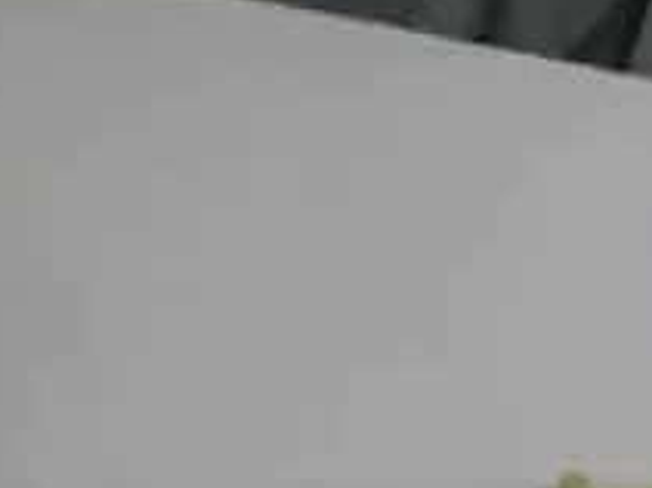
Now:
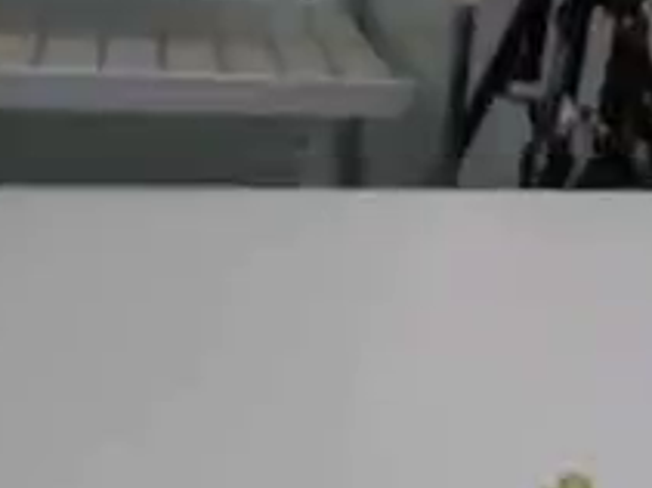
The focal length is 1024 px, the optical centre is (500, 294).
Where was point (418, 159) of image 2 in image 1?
[572, 25]
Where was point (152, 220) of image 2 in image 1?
[290, 50]
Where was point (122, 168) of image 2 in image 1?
out of view
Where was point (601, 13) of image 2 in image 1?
out of view
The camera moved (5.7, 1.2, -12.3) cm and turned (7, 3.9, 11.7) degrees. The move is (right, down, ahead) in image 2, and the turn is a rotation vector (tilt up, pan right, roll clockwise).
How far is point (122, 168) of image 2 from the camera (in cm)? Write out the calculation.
Same point in image 1: out of view, so can't triangulate
Estimated depth ≈ 132.5 cm
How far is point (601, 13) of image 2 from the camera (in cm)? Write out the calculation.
Same point in image 1: out of view, so can't triangulate
Estimated depth ≈ 118.6 cm
